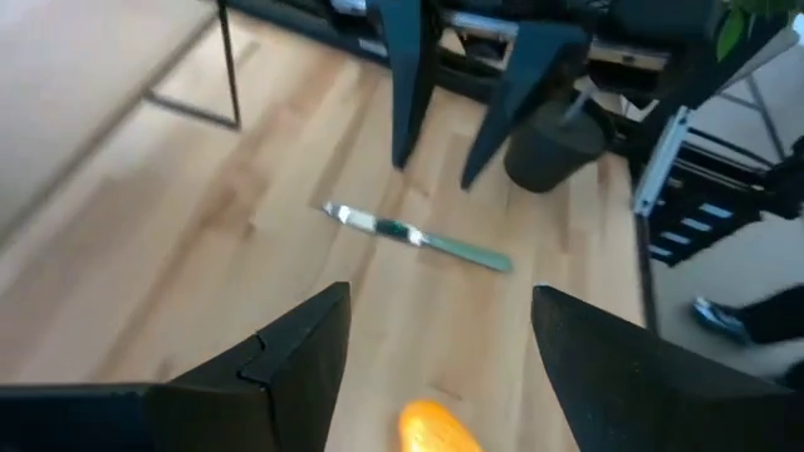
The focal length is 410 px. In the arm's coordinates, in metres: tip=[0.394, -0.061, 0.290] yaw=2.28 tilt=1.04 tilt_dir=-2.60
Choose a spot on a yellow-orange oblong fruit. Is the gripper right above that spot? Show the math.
Yellow-orange oblong fruit: pixel (434, 432)
Going straight down, the gripper lands: below the image
Error right in the image ≈ 0.072 m
Error up in the image ≈ 0.015 m
Image right, in the arm's axes = (cos(yaw), sin(yaw)) = (cos(2.28), sin(2.28)) = (-0.651, 0.759)
Image up, in the arm's axes = (-sin(yaw), cos(yaw)) = (-0.759, -0.651)
Move = error right × image right + error up × image up = 0.072 × (-0.651, 0.759) + 0.015 × (-0.759, -0.651) = (-0.058, 0.045) m
Goal = tip + move = (0.394, -0.061) + (-0.058, 0.045) = (0.336, -0.016) m
Length of the move = √((-0.058)² + 0.045²) = 0.073 m
Lined up (within 0.02 m)? 0.073 ≥ 0.02, so no
